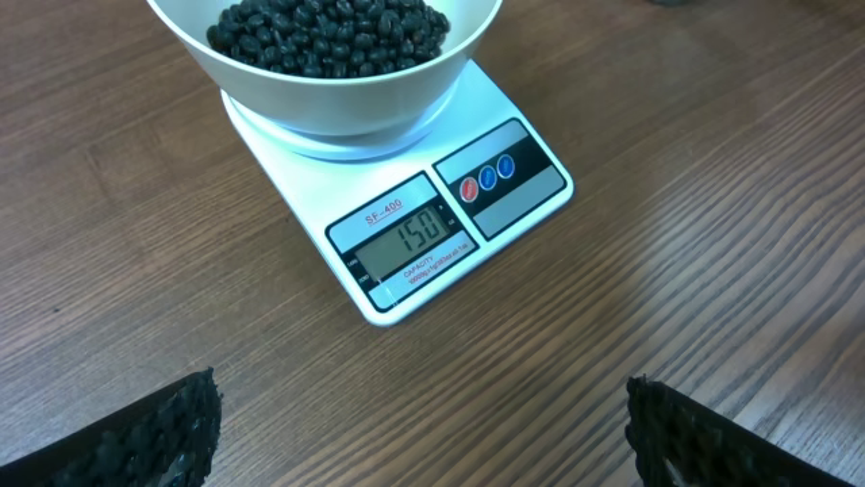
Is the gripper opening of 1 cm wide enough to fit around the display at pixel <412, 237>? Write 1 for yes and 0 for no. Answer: 0
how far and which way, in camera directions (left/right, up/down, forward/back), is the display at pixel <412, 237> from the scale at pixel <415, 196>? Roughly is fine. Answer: Left 0 cm, down 2 cm and back 1 cm.
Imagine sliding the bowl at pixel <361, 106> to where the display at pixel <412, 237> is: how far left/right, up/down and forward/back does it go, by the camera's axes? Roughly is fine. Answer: Right 2 cm, down 6 cm and forward 5 cm.
